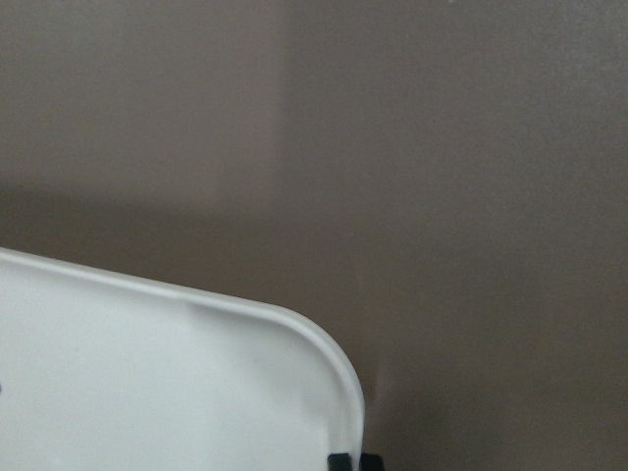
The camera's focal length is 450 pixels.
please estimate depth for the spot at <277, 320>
That's 16.4 centimeters.
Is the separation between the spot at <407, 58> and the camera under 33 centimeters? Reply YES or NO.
YES
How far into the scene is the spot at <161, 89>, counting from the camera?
About 22.1 centimeters.
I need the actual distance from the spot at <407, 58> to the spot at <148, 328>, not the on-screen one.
Just about 15.3 centimeters.
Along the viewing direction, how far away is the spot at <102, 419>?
It's roughly 18.6 centimeters from the lens.
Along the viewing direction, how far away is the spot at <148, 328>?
18.8 centimeters, roughly.
